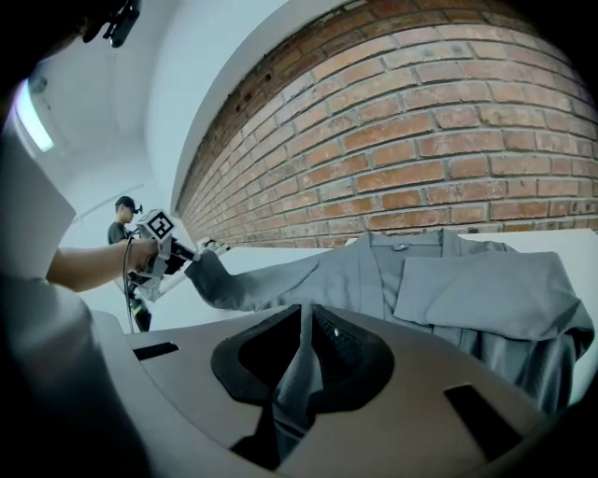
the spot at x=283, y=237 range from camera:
65.0 cm.
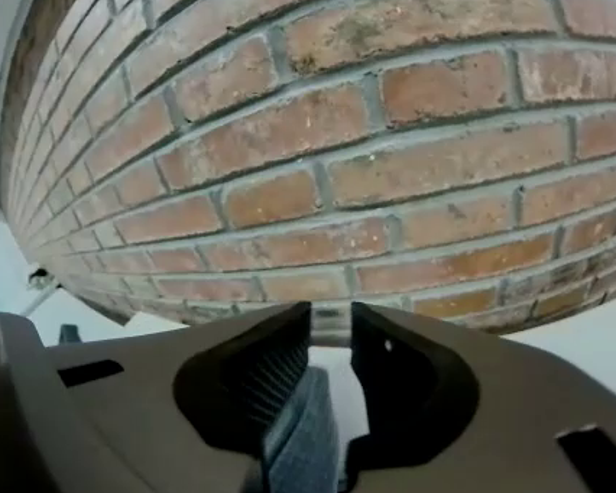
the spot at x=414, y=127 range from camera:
14.1 cm.
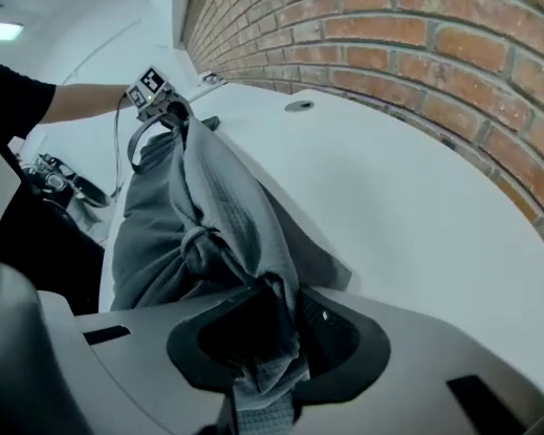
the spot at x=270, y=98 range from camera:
40.0 cm.
